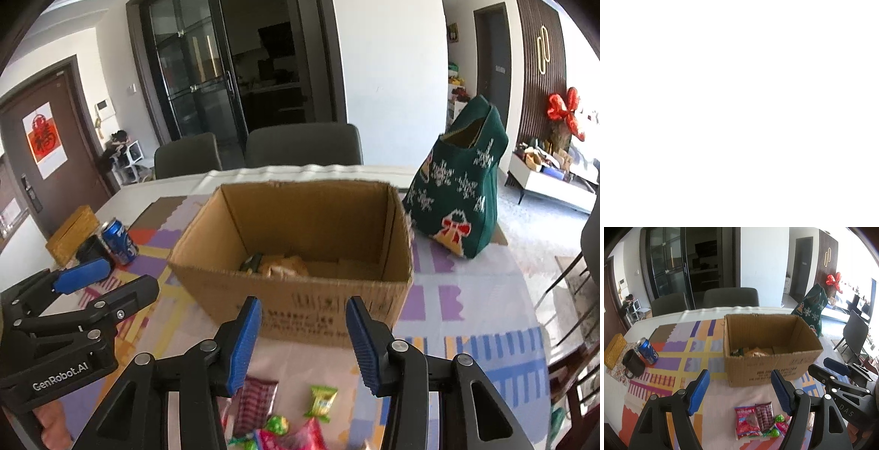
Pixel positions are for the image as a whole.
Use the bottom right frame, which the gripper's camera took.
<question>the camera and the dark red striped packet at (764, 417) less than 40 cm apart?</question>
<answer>yes</answer>
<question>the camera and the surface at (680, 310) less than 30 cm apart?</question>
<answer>no</answer>
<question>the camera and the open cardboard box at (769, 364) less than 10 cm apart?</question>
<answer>no</answer>
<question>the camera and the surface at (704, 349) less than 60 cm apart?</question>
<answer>yes</answer>
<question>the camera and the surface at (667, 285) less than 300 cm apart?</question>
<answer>yes</answer>
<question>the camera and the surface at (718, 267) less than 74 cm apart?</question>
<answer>no</answer>
